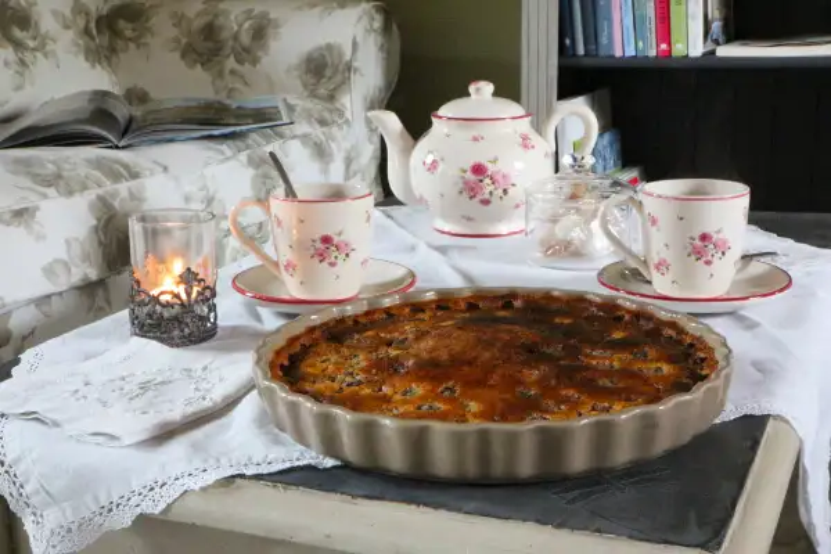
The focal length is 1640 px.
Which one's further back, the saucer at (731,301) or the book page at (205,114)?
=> book page
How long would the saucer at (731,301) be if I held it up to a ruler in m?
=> 0.15
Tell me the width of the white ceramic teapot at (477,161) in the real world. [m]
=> 0.20
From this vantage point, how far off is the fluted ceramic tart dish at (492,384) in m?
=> 1.07
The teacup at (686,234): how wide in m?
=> 0.11
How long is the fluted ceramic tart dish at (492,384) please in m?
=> 0.31
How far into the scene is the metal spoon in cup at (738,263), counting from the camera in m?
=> 1.32
